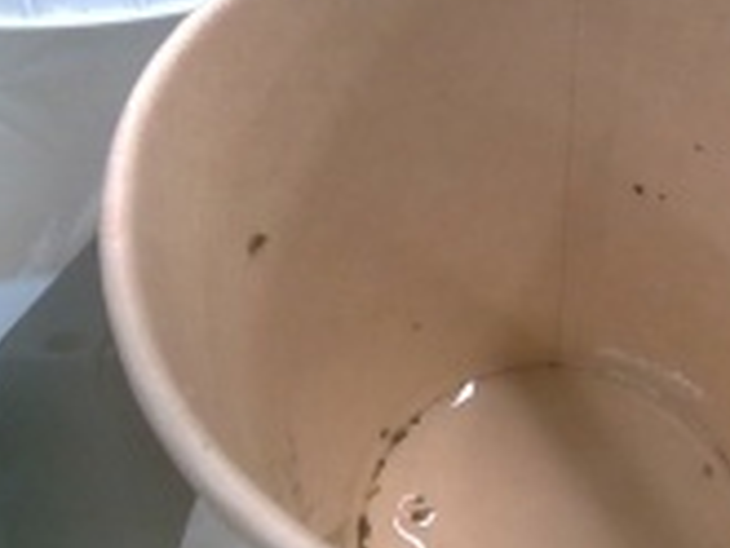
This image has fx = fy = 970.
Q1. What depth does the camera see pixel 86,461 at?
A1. 7.5 cm

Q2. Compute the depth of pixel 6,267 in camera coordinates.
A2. 36.7 cm

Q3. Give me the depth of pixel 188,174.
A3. 8.2 cm

